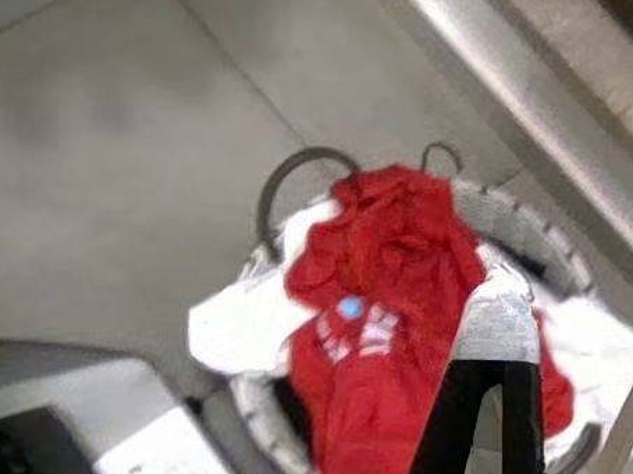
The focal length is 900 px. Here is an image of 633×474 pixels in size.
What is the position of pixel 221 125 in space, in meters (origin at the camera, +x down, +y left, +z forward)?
(-0.150, 0.121, 1.342)

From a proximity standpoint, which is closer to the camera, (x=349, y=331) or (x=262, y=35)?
(x=349, y=331)

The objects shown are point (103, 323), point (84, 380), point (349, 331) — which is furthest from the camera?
point (103, 323)

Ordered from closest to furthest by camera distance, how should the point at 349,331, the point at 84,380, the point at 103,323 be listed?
1. the point at 349,331
2. the point at 84,380
3. the point at 103,323

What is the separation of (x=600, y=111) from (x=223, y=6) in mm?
596

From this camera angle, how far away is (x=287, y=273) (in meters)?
0.907

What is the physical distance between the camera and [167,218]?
129.2cm

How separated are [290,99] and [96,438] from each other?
59.5 cm

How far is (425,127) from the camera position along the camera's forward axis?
1.336 m

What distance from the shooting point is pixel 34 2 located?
55.82 inches

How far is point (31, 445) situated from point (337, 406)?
315mm

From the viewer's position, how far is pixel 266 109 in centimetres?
135.1

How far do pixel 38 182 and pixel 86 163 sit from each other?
2.57 inches

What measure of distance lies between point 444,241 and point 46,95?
69.6 centimetres

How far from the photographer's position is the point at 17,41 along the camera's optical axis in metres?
1.394

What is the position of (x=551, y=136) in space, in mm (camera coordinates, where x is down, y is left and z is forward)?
(-140, -323, 1240)

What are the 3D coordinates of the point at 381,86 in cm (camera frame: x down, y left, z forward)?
(-21.6, -10.0, 136.2)

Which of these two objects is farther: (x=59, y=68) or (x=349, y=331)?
(x=59, y=68)

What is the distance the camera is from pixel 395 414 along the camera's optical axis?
2.744 ft

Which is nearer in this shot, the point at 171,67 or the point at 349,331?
the point at 349,331

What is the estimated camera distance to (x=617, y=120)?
3.491 feet

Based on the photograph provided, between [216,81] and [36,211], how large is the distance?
11.72 inches

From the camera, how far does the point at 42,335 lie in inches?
48.63
